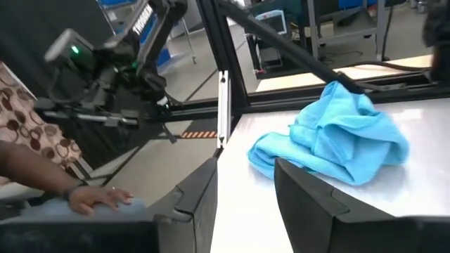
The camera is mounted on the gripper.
In the left-right direction, how far is the towel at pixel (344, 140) from the fingers in mm?
=> 132 mm right
Along the gripper's forward direction, how far do the fingertips have left to the towel in mm?
=> 153 mm
